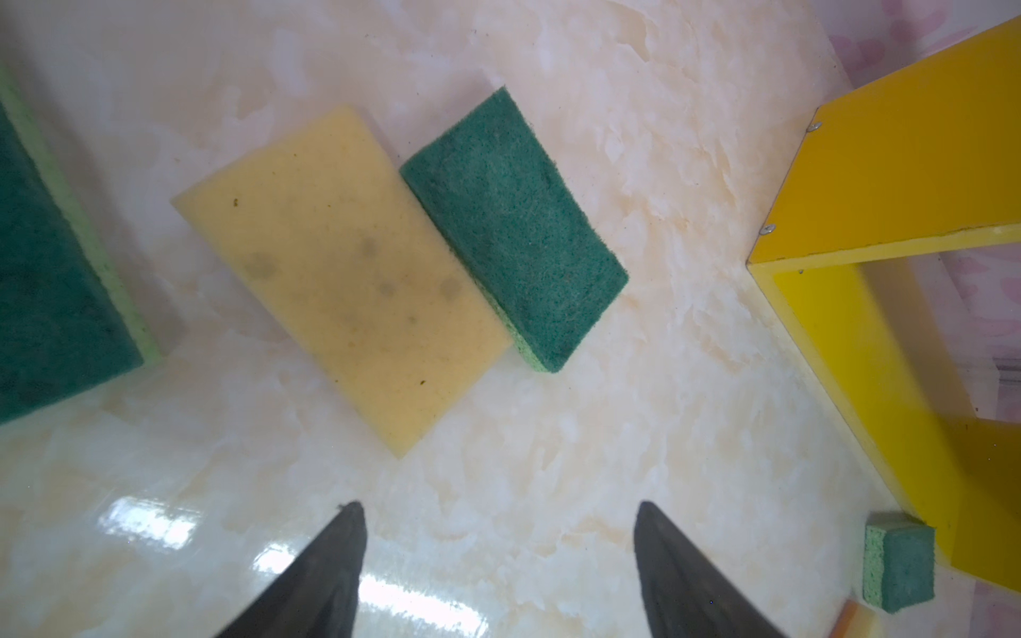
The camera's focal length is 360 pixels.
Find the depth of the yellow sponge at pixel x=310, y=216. About 131 mm.
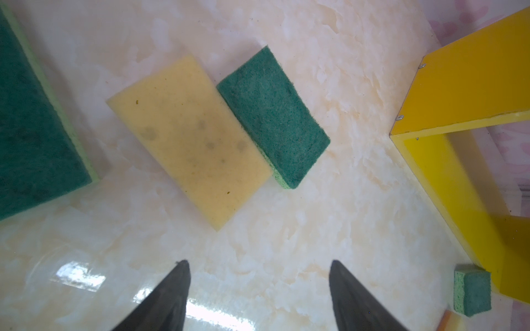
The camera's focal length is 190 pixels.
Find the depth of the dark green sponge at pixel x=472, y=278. About 353 mm.
